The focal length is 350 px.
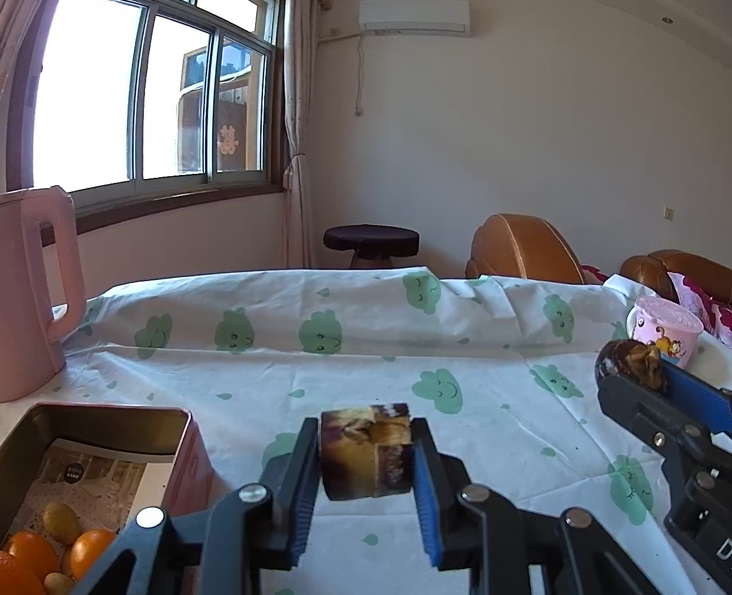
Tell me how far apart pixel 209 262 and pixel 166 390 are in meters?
1.50

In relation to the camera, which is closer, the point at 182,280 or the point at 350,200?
the point at 182,280

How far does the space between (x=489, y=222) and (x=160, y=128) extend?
166.6 cm

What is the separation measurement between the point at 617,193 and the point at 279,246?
8.235 feet

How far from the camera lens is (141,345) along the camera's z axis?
0.32 m

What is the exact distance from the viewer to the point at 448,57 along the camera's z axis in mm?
2000

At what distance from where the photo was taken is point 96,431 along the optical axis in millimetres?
175

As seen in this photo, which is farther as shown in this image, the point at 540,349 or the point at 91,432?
the point at 540,349

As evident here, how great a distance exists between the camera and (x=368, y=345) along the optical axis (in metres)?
0.35

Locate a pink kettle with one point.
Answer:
[13, 294]

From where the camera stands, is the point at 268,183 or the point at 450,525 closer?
the point at 450,525

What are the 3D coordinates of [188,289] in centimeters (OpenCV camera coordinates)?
(-20.2, -1.4, 35.8)

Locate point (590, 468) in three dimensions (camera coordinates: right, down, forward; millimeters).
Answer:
(163, 117, 187)

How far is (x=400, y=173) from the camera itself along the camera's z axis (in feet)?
7.73

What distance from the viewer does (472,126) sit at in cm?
213.9

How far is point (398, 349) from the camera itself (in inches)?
13.61

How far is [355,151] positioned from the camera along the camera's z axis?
7.732ft

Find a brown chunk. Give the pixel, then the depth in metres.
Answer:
(366, 449), 0.096 metres

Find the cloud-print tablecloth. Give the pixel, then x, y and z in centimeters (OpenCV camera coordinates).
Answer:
(352, 362), at (-1.3, 6.2, 32.7)

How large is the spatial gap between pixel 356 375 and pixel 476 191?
2.28 meters
